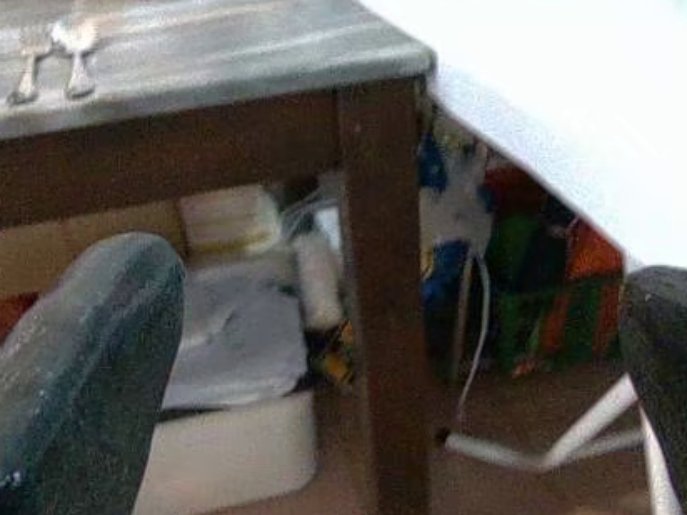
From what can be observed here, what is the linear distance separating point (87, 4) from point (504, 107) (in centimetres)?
59.0

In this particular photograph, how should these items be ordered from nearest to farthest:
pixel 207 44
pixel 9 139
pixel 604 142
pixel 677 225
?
1. pixel 677 225
2. pixel 604 142
3. pixel 9 139
4. pixel 207 44

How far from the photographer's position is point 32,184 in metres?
0.512

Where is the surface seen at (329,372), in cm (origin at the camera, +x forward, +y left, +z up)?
(119.4, 2.5, -20.1)

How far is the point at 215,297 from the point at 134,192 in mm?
516

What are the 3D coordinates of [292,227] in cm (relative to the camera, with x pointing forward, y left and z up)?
(116.8, 8.7, 5.2)

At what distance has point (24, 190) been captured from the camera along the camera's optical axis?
1.683 ft

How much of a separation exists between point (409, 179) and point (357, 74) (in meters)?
0.112

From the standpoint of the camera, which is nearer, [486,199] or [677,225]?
[677,225]

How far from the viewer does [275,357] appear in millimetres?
947

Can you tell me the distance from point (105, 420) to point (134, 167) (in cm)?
47.6

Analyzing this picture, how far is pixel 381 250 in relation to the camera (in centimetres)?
60.9

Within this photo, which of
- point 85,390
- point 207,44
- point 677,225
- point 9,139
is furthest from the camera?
point 207,44

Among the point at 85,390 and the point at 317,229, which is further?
the point at 317,229

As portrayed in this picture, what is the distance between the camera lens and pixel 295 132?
1.758 feet

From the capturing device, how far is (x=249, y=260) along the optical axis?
1.102 m

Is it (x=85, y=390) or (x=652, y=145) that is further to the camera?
(x=652, y=145)

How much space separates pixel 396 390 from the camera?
710 millimetres

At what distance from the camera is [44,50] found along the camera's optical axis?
0.580 meters

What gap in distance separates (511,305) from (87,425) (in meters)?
1.047

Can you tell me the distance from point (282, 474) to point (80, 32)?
71.8 centimetres

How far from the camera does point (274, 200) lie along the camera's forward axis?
3.883 feet

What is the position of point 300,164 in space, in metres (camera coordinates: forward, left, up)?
(0.554, 0.035, 0.076)
